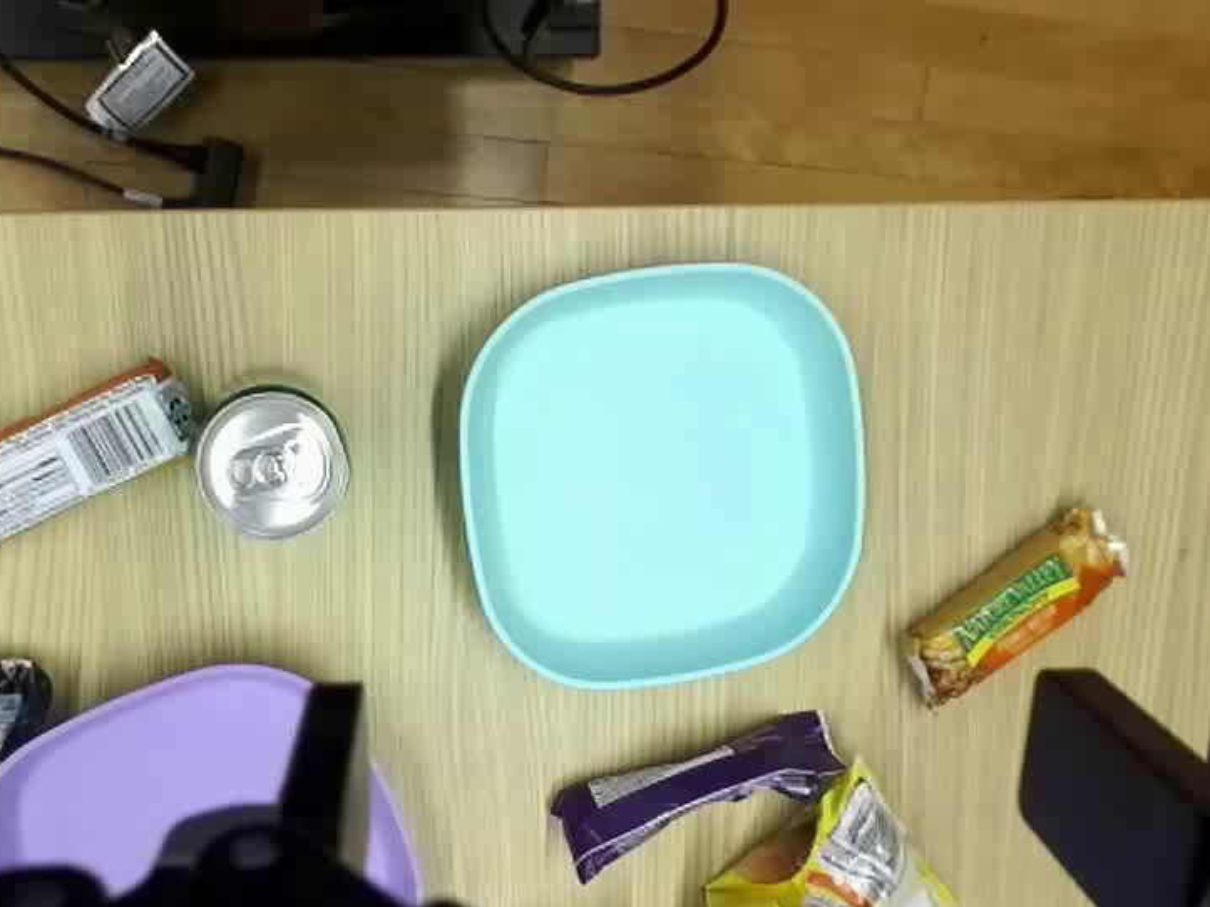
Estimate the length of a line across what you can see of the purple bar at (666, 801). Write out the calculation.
Actual size ≈ 14.1 cm
Edges: (564, 839), (831, 743)
Apparent size = sqrt((831 - 564)^2 + (839 - 743)^2) = 284 px
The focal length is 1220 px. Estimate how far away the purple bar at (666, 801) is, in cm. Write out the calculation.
Depth = focal length * actual size / apparent size = 1220 * 14.1 / 284 = 60.6 cm
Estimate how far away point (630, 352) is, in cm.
55.8
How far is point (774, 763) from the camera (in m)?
0.582
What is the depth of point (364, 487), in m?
0.551
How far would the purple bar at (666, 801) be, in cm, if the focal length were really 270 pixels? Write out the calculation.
Depth = focal length * actual size / apparent size = 270 * 14.1 / 284 = 13.4 cm
